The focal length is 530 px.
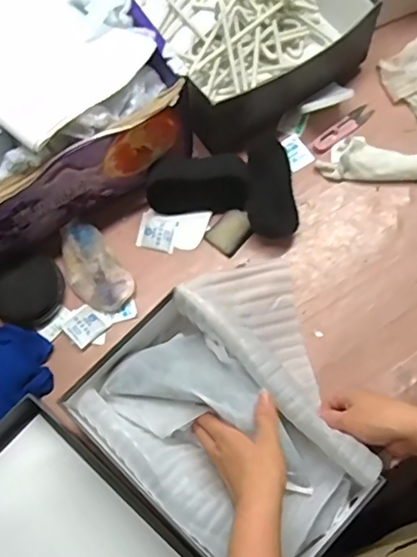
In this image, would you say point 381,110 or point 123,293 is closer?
point 123,293

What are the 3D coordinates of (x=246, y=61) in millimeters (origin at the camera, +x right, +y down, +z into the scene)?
(51, -282, 754)

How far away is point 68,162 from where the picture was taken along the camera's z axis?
59.7cm

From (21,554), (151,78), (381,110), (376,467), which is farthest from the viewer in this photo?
(381,110)

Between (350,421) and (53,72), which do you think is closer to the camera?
(350,421)

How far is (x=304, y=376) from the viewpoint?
62.0cm

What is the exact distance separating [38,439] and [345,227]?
1.509 ft

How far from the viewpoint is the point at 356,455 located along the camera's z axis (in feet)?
1.664

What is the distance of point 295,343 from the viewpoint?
634mm

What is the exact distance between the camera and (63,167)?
59.8 cm

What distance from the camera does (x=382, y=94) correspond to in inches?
30.29

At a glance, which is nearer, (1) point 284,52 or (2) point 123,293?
(2) point 123,293

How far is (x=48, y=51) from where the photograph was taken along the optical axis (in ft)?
2.048

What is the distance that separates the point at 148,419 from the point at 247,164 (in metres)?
0.335

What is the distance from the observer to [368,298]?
0.664 m

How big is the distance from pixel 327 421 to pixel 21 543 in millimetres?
367

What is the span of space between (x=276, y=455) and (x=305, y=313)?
8.88 inches

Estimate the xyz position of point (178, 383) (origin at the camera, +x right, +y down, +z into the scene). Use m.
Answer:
(-0.031, 0.111, 0.551)

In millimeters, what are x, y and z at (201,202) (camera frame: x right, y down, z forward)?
(-8, -94, 707)

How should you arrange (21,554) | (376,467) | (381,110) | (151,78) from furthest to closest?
1. (381,110)
2. (151,78)
3. (21,554)
4. (376,467)

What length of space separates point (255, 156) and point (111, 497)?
44.3 cm

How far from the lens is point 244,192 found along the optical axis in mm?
686

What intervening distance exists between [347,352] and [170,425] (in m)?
0.229
